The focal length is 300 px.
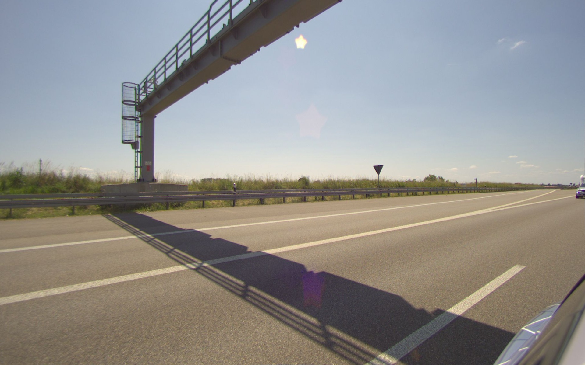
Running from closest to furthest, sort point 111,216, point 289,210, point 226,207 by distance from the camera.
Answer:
point 111,216 < point 289,210 < point 226,207

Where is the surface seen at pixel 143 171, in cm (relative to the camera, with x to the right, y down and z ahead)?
(-824, -44, 1722)

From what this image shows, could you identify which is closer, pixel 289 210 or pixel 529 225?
pixel 529 225

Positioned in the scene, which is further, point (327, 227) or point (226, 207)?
point (226, 207)

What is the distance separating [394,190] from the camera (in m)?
30.3

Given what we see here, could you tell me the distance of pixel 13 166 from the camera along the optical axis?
47.5 feet

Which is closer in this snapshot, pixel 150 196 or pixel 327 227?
pixel 327 227

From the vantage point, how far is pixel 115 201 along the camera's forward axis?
13.9 m

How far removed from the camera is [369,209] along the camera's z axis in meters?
15.8

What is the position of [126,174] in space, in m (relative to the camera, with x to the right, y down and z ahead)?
(-10.00, -0.28, 18.71)

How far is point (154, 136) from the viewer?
57.8ft

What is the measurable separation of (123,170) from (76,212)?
5130 millimetres

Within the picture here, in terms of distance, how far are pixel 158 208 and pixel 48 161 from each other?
5934 mm

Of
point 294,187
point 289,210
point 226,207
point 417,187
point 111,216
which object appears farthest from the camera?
point 417,187

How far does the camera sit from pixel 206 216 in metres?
12.6

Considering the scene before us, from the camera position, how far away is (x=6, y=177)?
46.8 feet

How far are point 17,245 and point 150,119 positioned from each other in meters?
11.8

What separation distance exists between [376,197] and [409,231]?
61.2ft

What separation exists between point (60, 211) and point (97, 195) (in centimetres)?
160

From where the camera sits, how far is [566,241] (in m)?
7.58

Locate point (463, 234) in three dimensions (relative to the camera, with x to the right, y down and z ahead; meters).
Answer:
(4.91, 1.50, 8.49)

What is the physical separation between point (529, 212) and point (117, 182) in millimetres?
21548

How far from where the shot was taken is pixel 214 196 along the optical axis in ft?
56.3
